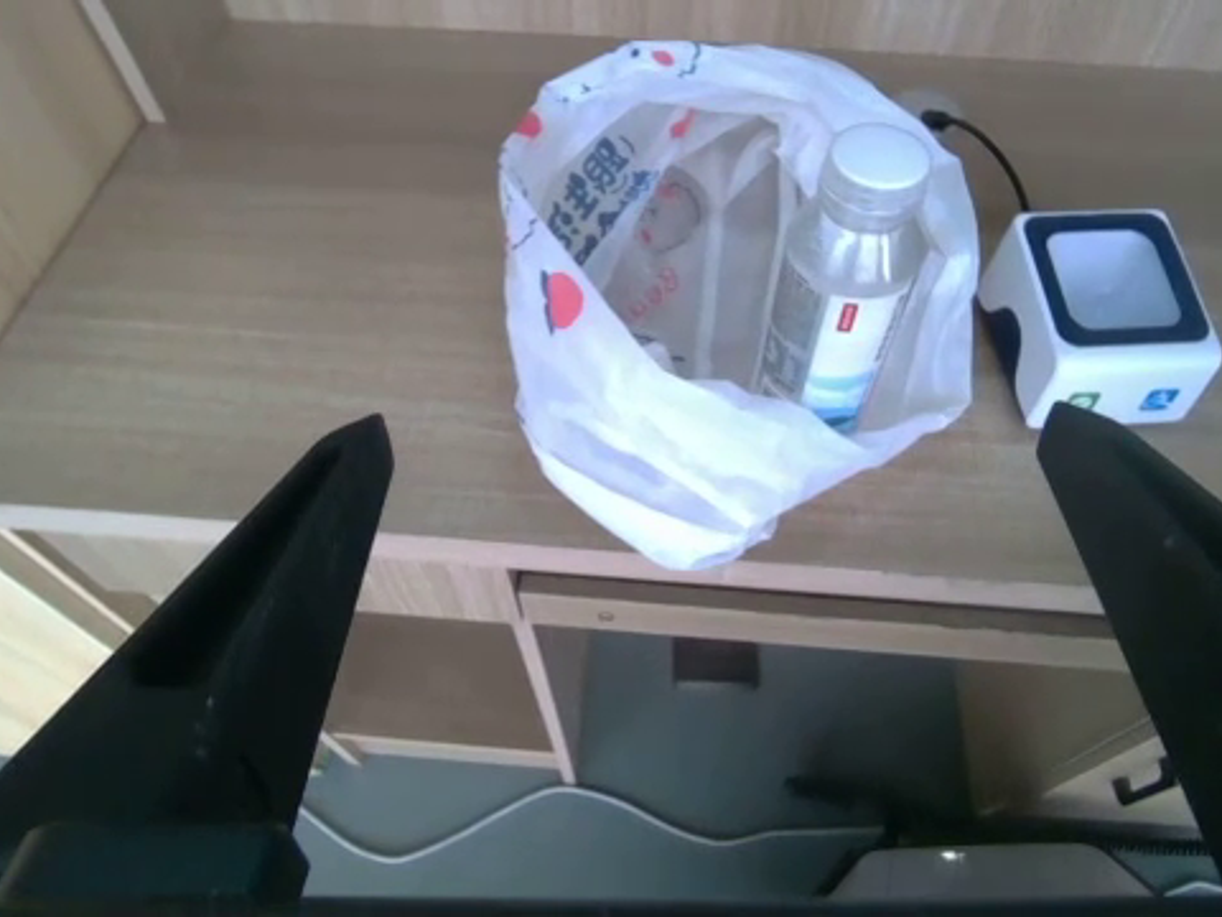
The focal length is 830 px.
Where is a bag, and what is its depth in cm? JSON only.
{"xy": [665, 149], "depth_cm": 53.0}
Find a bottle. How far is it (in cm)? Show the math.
Pixel: (856, 245)
Endpoints: (793, 398), (902, 131)
Span in the image = √((902 − 793)² + (398 − 131)²) = 288 px
Actual span ≈ 11.9 cm
Distance from the camera = focal length × actual span ÷ span in the image = 830 × 11.9 ÷ 288 = 34.3 cm
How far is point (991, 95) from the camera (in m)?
0.636
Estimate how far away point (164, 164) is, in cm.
56.3
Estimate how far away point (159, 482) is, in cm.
42.6
